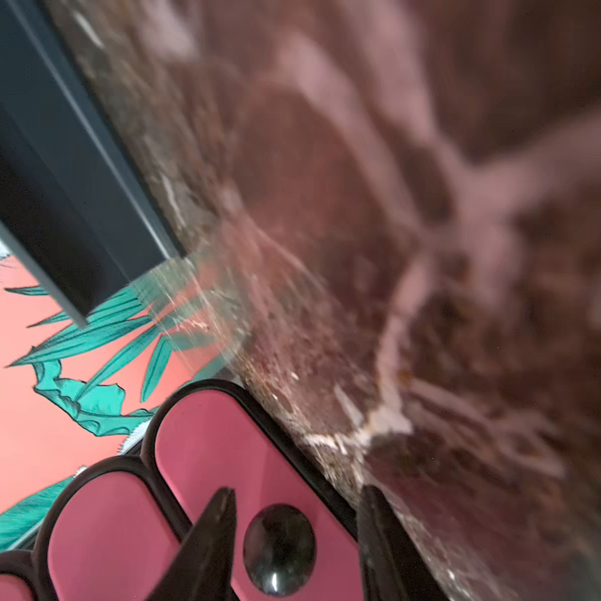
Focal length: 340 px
what's the in-plane offset to the small black round knob at (279,537) from the tool tip's line
a. left 1 cm, up 5 cm
b. left 1 cm, down 5 cm
b
What's the approach-axis offset to the small black round knob at (279,537) from the fingertips? No need to be exact.
2 cm.
